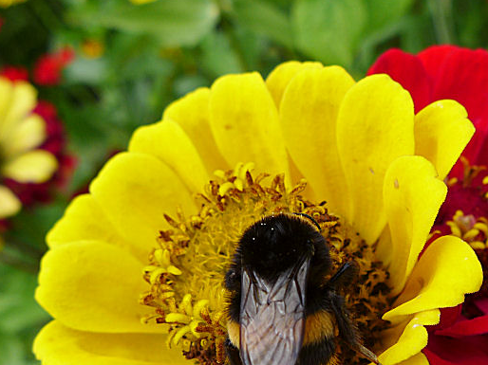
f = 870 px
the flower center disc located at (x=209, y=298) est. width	3.1 centimeters
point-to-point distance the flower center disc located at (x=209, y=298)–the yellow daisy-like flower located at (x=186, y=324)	0.5 centimeters
